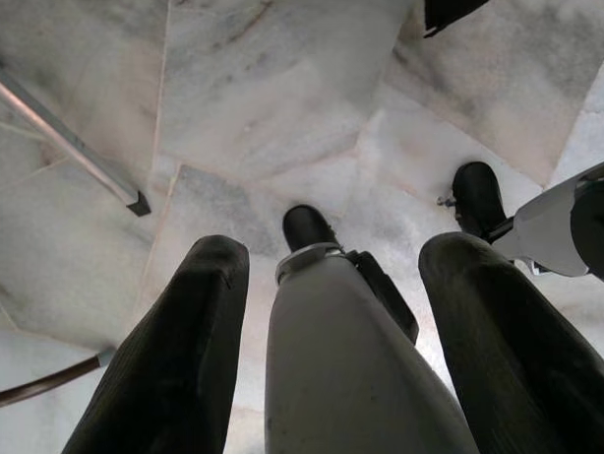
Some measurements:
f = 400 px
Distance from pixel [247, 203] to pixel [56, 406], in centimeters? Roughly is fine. 47cm
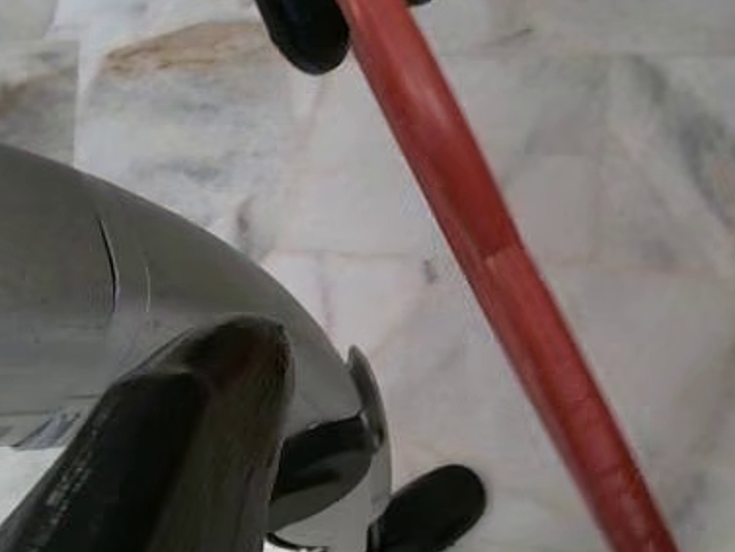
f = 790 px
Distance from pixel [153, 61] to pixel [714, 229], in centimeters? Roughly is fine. 83cm
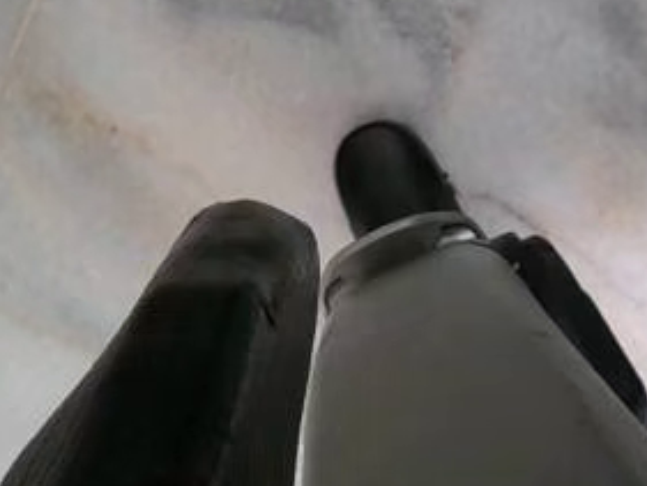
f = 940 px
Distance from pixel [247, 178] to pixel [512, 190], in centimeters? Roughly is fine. 18cm
